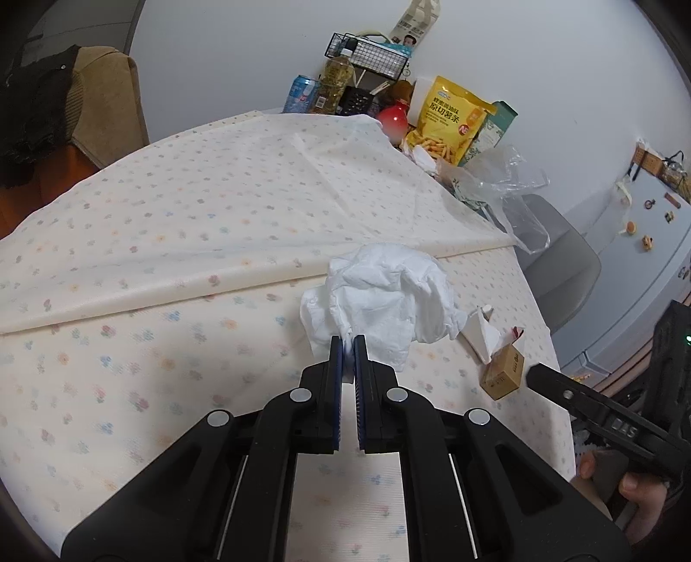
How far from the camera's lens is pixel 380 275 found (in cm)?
11.4

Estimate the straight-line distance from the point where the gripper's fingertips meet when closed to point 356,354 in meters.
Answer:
0.03

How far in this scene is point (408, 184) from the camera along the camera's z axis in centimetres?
48.2

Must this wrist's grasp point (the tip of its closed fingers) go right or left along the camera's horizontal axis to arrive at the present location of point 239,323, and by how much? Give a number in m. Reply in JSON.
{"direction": "left", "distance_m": 0.070}

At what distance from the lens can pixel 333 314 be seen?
0.379ft

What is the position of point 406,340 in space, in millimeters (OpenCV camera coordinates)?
(29, 30, 121)

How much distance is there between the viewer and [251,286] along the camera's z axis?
0.620 ft

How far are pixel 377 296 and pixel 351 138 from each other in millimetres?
405

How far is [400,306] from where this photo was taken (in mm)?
116

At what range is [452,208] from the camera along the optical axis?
51.4 centimetres

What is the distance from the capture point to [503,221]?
1.638ft

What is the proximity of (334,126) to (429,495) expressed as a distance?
0.51 meters

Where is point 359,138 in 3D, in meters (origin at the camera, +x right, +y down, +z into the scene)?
(0.026, -0.251, 0.435)

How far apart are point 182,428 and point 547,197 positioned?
133.9cm

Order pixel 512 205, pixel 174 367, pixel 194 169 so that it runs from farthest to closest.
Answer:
1. pixel 512 205
2. pixel 194 169
3. pixel 174 367

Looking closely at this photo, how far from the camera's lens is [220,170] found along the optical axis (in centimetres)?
27.7

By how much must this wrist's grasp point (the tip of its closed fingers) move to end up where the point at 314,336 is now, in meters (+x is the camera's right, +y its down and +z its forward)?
(-0.015, -0.006, -0.005)

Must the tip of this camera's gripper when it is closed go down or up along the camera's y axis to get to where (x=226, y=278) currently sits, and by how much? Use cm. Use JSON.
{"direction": "up", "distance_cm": 3.4}

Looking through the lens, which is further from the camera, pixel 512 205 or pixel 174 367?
pixel 512 205

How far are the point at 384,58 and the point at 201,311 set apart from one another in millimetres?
877

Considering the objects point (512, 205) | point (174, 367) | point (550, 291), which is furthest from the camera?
point (550, 291)

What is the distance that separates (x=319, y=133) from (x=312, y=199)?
214 millimetres

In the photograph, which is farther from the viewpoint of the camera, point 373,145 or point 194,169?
point 373,145

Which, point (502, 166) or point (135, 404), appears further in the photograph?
point (502, 166)

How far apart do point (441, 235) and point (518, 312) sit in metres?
0.17

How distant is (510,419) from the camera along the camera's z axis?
0.636 ft

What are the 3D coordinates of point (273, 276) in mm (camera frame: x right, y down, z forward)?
(-53, -1, 191)
